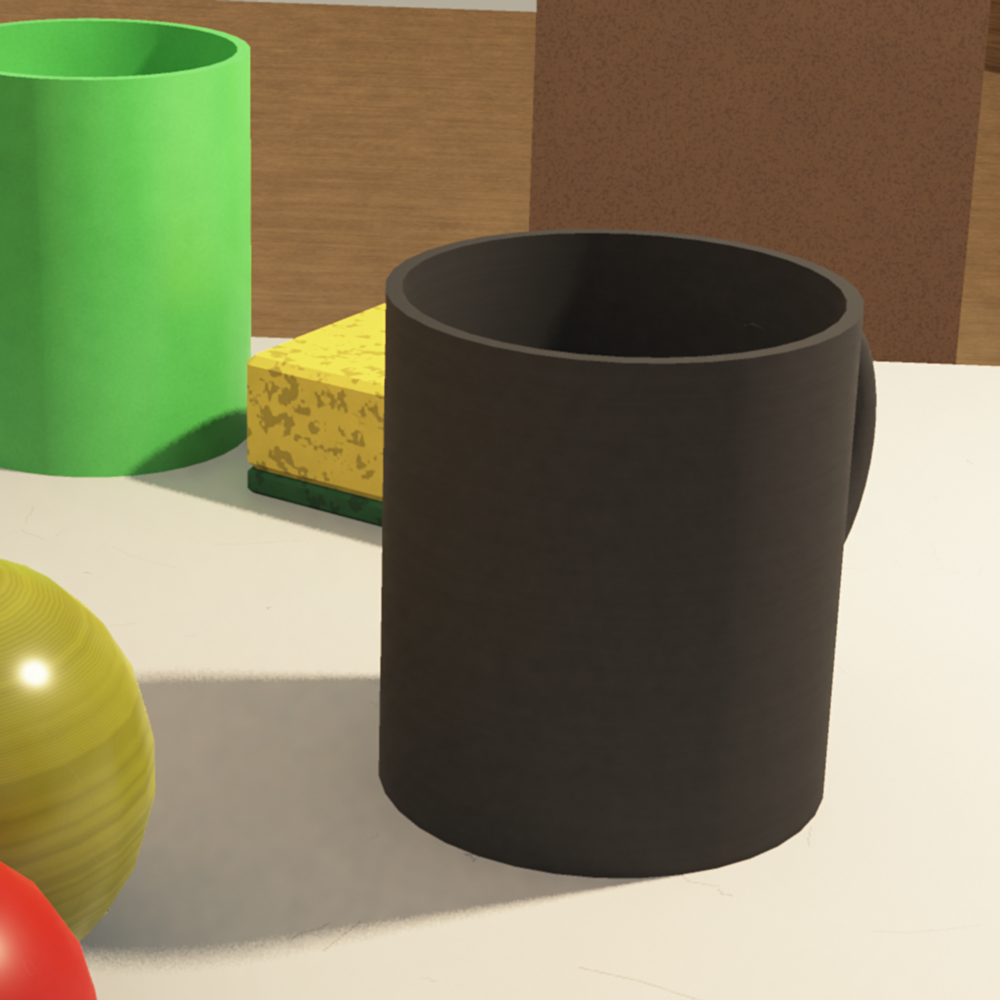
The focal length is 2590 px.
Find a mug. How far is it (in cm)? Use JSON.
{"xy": [615, 544], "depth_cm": 43.1}
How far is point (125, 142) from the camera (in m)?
0.606
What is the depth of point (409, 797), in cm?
47.0
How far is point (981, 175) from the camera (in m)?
3.708
